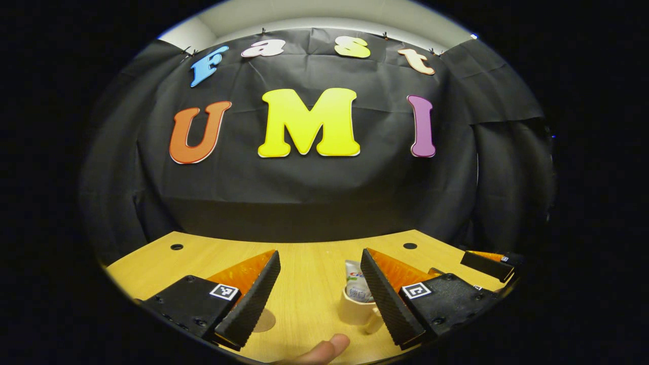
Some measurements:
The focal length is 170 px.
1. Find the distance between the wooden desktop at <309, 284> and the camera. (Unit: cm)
33.1 cm
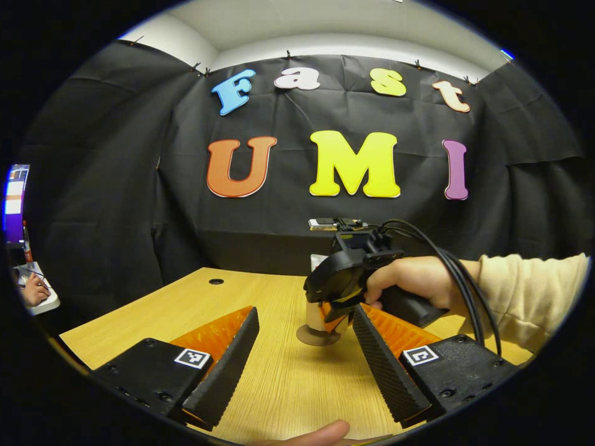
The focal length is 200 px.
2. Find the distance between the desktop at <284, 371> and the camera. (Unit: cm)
24.2 cm
